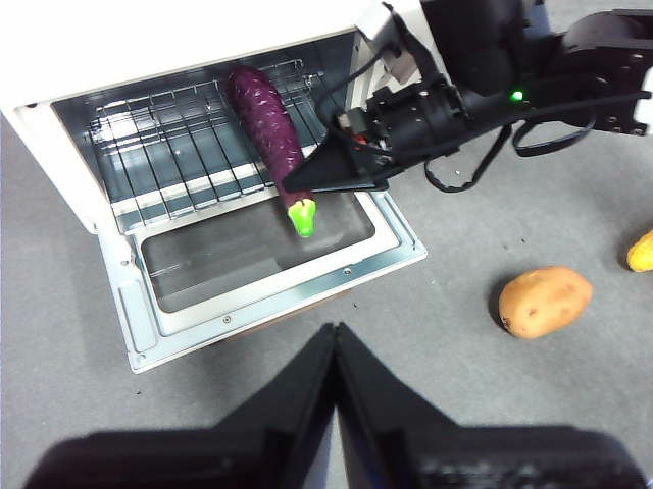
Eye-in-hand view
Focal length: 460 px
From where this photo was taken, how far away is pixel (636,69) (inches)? 10.1in
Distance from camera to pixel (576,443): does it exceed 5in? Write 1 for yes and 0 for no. 0
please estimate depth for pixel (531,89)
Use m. 0.301m
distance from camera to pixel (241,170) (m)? 0.495m
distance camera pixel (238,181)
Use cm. 49.4cm
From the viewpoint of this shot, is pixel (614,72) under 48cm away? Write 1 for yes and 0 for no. 1
